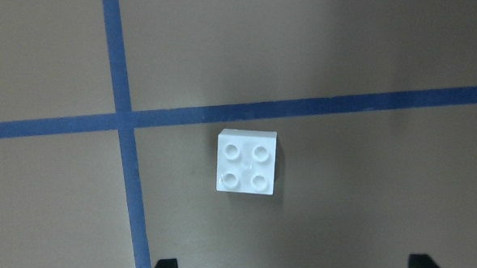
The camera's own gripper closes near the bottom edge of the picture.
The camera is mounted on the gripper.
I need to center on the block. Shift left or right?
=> left
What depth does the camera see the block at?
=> approximately 20.5 centimeters
